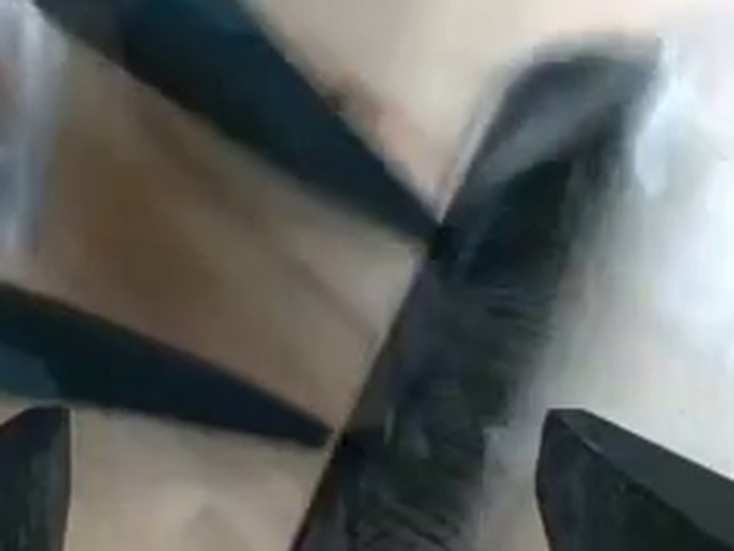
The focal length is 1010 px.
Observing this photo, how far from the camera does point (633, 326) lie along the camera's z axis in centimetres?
13.8

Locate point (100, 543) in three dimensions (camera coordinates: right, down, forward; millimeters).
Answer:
(-42, 42, 153)

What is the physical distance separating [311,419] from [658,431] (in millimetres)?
46

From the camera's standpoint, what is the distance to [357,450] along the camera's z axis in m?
0.139

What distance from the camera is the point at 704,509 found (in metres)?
0.083

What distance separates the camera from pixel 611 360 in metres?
0.138

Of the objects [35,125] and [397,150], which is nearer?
[397,150]

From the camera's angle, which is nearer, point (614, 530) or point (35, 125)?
point (614, 530)

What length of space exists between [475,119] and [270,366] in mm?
48

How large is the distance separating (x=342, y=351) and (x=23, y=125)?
7.6 cm

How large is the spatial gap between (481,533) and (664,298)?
39 mm

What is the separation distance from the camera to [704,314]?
5.35 inches

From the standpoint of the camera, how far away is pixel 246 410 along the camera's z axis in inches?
5.62

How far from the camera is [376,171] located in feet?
0.491

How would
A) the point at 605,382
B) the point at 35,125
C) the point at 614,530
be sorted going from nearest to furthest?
the point at 614,530
the point at 605,382
the point at 35,125

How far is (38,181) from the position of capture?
174 mm

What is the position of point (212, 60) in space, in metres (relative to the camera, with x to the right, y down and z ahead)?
(-0.024, -0.033, 0.153)

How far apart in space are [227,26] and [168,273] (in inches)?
1.59

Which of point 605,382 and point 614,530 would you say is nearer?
point 614,530

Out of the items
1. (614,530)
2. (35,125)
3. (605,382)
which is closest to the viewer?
(614,530)

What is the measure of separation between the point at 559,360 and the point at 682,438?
18 mm

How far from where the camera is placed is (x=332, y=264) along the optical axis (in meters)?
0.153

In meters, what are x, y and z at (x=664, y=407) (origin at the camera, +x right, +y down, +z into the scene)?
(0.037, 0.017, 0.135)
